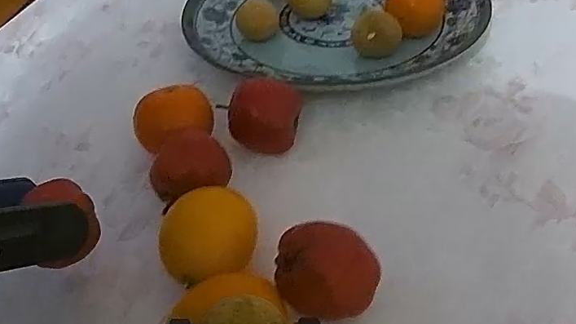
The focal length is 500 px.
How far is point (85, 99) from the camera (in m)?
0.275
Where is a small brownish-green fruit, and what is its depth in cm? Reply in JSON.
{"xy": [375, 33], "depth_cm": 22.9}
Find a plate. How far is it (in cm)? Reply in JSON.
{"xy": [311, 55], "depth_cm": 25.3}
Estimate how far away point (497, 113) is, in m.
0.212
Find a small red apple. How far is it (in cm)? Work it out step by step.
Position in the image: (266, 107)
Edges: (256, 152), (270, 79)
Size in the image = √((270 − 256)² + (152 − 79)²) = 74 px
Real size ≈ 3.1 cm
Depth = focal length × real size ÷ size in the image = 500 × 3.1 ÷ 74 = 20.9 cm
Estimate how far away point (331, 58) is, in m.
0.249
